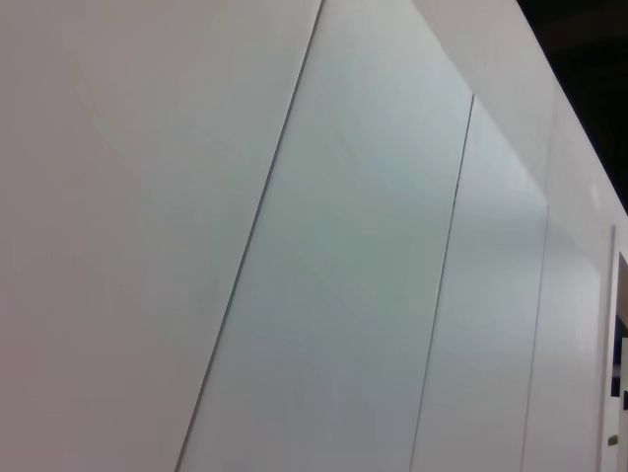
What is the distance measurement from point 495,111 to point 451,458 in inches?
23.55

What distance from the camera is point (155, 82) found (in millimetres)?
502

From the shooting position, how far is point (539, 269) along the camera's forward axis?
1.226 metres

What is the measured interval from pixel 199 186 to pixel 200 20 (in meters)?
0.150

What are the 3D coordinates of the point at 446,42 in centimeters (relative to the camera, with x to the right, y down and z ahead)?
(20.4, -29.9, 93.9)

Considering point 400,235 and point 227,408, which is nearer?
point 227,408

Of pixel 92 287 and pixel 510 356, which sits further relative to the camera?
pixel 510 356

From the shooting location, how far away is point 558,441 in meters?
1.253

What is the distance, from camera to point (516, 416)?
107.6 cm

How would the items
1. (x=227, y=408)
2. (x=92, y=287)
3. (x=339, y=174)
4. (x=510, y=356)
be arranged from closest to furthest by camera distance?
(x=92, y=287) < (x=227, y=408) < (x=339, y=174) < (x=510, y=356)

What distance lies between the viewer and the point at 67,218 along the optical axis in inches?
17.31

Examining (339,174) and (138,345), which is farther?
(339,174)

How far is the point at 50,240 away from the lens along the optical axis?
1.409 feet

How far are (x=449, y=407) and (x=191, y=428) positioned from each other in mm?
477

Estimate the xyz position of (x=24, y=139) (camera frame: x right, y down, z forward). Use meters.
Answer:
(-0.201, -0.067, 0.419)

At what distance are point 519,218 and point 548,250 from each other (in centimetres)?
17.9

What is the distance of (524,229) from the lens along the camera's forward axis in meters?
1.171

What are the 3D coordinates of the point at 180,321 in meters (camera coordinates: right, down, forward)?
(-0.113, 0.073, 0.509)

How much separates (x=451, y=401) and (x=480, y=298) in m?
0.189

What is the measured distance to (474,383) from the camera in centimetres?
94.8

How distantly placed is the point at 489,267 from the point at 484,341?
126mm

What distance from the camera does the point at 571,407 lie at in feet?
4.381

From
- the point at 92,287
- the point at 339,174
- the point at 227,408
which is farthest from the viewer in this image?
the point at 339,174
